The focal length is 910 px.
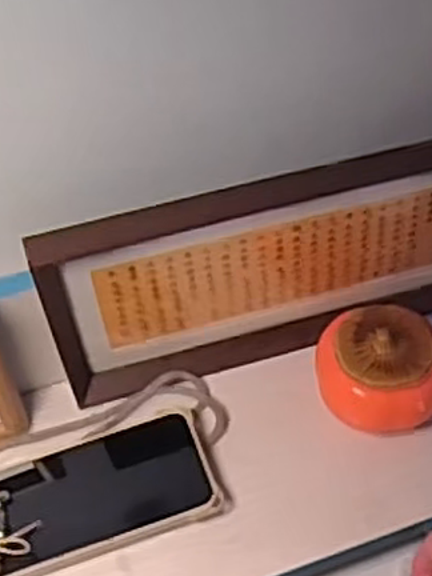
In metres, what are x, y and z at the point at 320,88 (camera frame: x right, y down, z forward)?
(0.071, -0.133, 0.630)

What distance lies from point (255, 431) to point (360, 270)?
0.449 feet

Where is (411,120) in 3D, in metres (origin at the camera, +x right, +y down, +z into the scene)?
(0.136, -0.116, 0.641)

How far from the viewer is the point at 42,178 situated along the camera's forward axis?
594 mm

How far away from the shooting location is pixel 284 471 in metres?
0.609

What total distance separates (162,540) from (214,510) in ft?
0.124

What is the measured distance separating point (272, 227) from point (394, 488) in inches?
7.49

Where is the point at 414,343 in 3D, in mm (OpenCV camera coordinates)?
(130, 36, 591)

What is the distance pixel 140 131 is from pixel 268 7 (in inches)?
4.40

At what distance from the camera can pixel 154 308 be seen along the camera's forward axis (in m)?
0.618

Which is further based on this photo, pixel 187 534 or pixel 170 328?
pixel 170 328

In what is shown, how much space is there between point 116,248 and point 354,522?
0.229 meters

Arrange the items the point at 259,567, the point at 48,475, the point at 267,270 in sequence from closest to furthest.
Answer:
1. the point at 259,567
2. the point at 267,270
3. the point at 48,475

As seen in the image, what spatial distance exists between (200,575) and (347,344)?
0.176 m

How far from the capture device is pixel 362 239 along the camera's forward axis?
0.627 m

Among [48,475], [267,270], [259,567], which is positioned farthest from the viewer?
[48,475]

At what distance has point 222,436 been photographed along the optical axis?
0.625 meters

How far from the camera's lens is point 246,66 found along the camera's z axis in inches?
24.10

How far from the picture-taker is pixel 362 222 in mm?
618

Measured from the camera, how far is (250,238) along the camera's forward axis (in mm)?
603

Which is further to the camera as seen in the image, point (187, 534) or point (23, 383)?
point (23, 383)

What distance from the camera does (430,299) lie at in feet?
2.200

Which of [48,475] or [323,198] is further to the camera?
[48,475]
